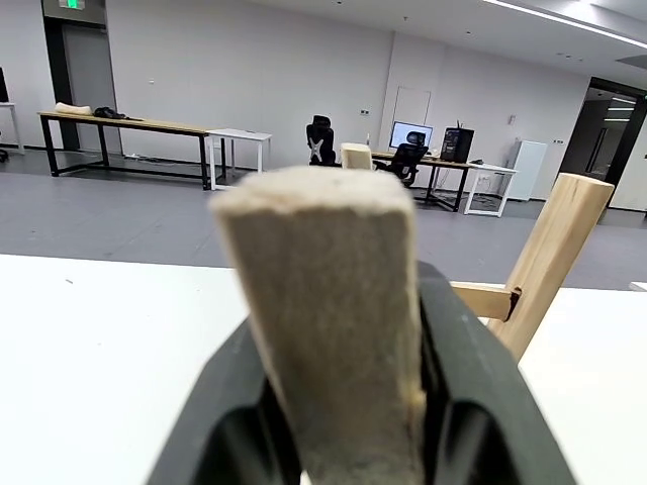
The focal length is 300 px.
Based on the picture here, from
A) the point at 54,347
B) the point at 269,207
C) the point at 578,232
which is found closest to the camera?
the point at 269,207

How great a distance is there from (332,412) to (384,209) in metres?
0.042

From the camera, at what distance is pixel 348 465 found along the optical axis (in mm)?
67

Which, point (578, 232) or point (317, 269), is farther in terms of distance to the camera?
point (578, 232)

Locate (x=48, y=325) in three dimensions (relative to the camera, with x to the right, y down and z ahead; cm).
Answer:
(-31.2, 7.3, 32.7)

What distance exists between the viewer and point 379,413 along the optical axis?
2.40 inches

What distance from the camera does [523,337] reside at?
0.214m

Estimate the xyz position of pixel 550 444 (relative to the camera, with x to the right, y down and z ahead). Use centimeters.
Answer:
(3.2, 2.8, 4.6)

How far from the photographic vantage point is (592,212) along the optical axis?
0.594 ft

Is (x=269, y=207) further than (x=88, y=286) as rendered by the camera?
No

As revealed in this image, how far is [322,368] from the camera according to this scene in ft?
0.189

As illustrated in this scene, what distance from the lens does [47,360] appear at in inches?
11.36

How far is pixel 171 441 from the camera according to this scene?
0.166 ft

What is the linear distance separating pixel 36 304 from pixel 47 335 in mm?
66

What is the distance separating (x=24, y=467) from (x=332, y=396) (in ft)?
0.943

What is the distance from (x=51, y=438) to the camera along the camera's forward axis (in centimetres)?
22.7

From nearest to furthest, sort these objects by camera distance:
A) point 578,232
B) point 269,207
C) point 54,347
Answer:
point 269,207
point 578,232
point 54,347

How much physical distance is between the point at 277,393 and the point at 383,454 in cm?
2.7

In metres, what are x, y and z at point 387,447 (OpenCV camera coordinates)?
(0.010, 0.040, 0.064)

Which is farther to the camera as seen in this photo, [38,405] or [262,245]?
[38,405]

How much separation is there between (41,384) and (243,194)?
1.139ft

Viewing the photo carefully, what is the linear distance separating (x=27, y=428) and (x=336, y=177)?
326 millimetres

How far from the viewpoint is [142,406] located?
0.856ft
